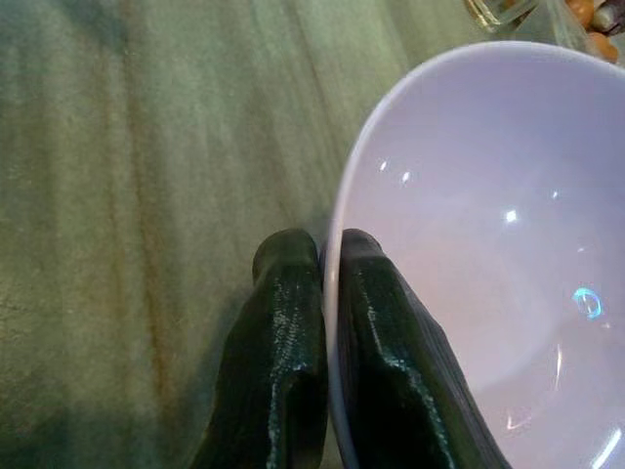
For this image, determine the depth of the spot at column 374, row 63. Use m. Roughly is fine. Approximately 0.20 m
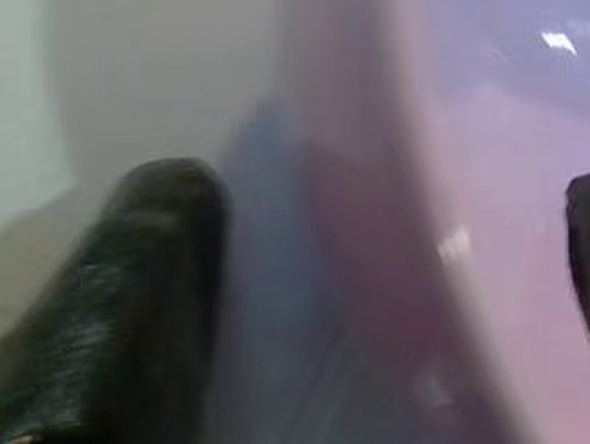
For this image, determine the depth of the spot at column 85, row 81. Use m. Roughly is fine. Approximately 0.11 m
